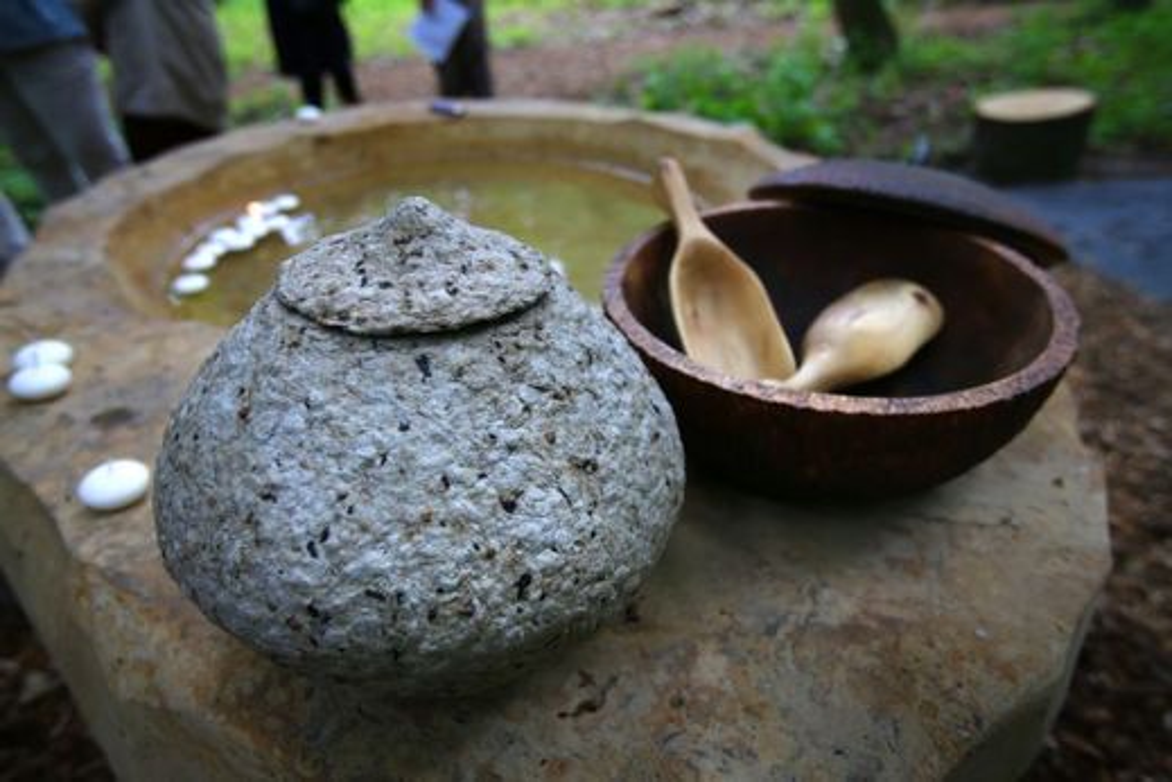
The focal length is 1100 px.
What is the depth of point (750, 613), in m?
0.618
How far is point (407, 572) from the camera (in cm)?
46.7
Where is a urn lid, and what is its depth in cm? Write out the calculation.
Pixel: (414, 274)
Opposite edges: (278, 281), (552, 270)
Apparent span = √((552 − 278)² + (281 − 270)²) = 274 px
Actual span ≈ 12.7 cm
Depth = focal length × actual span ÷ apparent span = 1100 × 12.7 ÷ 274 = 51.0 cm
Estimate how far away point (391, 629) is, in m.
0.468
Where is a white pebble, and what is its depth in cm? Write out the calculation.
Pixel: (114, 484)
Opposite edges: (77, 498), (150, 473)
Apparent span = √((150 − 77)² + (498 − 473)²) = 77 px
Actual span ≈ 4.7 cm
Depth = focal length × actual span ÷ apparent span = 1100 × 4.7 ÷ 77 = 67.1 cm
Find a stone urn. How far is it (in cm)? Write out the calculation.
Pixel: (416, 462)
Opposite edges: (154, 511), (674, 421)
Apparent span = √((674 − 154)² + (511 − 421)²) = 528 px
Actual span ≈ 23.6 cm
Depth = focal length × actual span ÷ apparent span = 1100 × 23.6 ÷ 528 = 49.2 cm
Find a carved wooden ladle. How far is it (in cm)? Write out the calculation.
Pixel: (719, 294)
Opposite edges: (660, 161), (759, 378)
Apparent span = √((759 − 660)² + (378 − 161)²) = 239 px
Actual span ≈ 16.4 cm
Depth = focal length × actual span ÷ apparent span = 1100 × 16.4 ÷ 239 = 75.5 cm
